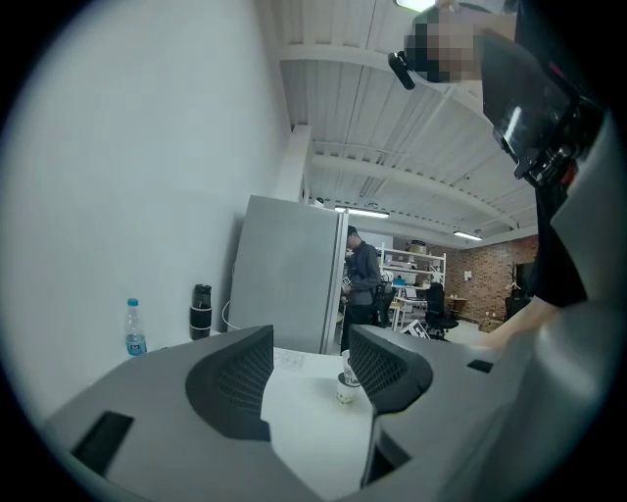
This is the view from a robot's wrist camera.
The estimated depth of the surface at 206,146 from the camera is 0.462m.
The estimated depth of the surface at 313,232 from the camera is 0.773m.
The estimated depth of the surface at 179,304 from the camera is 0.444m.
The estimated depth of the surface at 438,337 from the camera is 2.114m.
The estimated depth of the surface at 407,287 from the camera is 3.174m.
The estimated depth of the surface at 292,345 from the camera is 0.689m.
